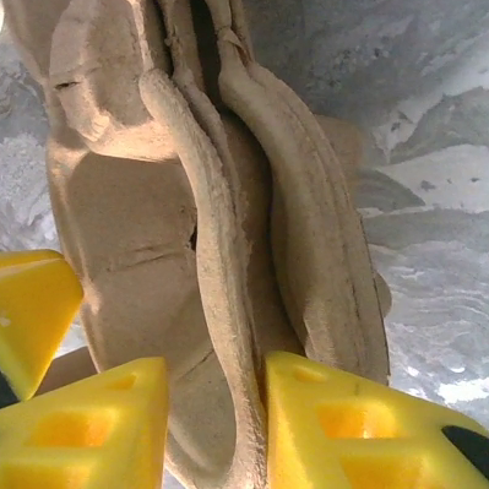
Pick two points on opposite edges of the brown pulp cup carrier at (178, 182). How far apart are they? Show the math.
True span ≈ 9.8 cm
Opposite edges: (54, 207), (358, 148)
Span in pixels = √((358 - 54)² + (207 - 148)²) = 310 px
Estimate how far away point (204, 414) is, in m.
0.125
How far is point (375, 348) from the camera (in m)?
0.102
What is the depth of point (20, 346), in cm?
12.5
